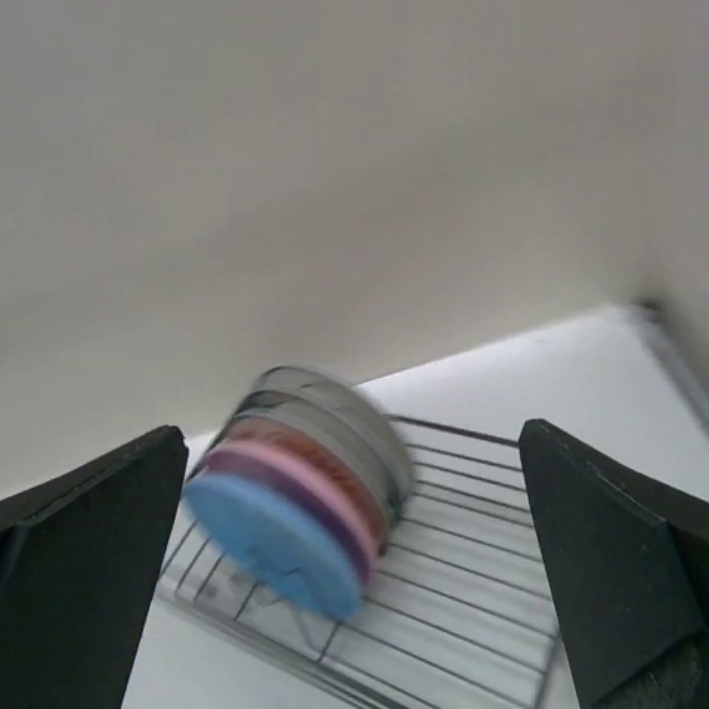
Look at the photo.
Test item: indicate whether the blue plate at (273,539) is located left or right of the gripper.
left
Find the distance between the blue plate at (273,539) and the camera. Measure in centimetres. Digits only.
47.6
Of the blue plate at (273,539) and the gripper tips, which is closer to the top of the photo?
the gripper tips
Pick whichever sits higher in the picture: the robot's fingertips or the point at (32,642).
the robot's fingertips
